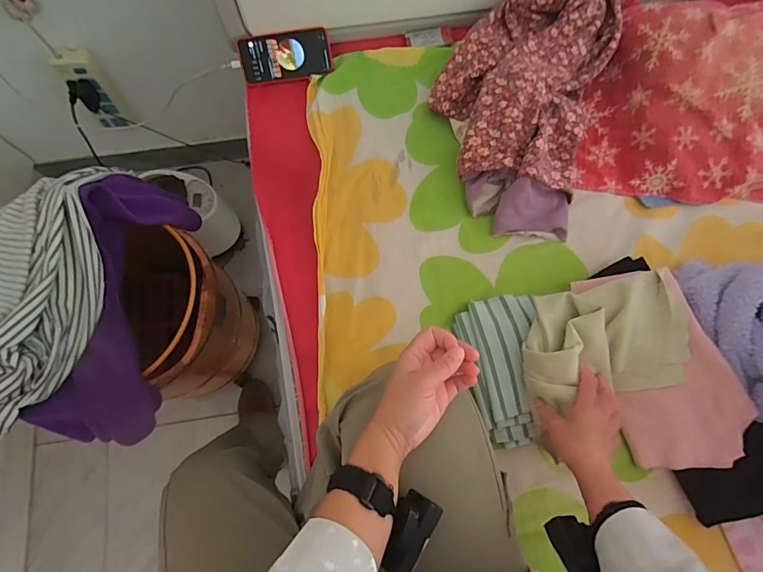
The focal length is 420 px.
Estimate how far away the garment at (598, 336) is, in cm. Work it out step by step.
Edge pixels: (522, 354), (687, 324)
True size parallel to the image plane ≈ 22.4 cm
Size in the image = √((687 - 522)² + (354 - 324)²) = 168 px
Depth = focal length · true size / size in the image = 420 · 22.4 / 168 = 56.0 cm
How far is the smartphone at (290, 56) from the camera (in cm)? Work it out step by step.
Edge pixels: (240, 62), (330, 49)
True size parallel to the image plane ≈ 15.7 cm
Size in the image = √((330 - 240)² + (62 - 49)²) = 91 px
Depth = focal length · true size / size in the image = 420 · 15.7 / 91 = 72.5 cm
